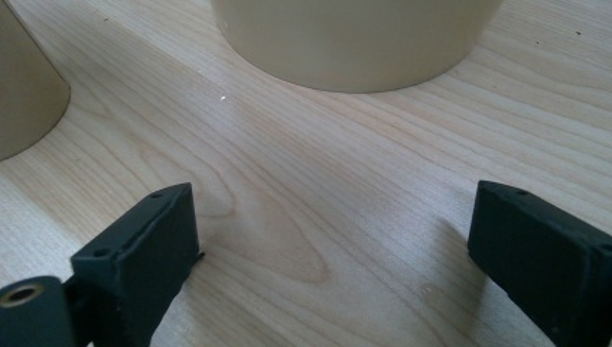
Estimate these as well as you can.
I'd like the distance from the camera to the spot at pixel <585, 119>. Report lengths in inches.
4.8
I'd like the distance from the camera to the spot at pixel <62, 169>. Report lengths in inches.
4.4
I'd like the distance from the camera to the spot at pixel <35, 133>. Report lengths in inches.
4.5
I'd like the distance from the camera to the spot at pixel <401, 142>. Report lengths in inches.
4.6
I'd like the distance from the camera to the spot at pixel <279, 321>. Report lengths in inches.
3.5
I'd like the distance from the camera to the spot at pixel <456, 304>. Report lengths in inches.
3.6
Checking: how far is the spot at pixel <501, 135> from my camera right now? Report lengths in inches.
4.7
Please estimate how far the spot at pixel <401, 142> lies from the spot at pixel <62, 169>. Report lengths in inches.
4.9
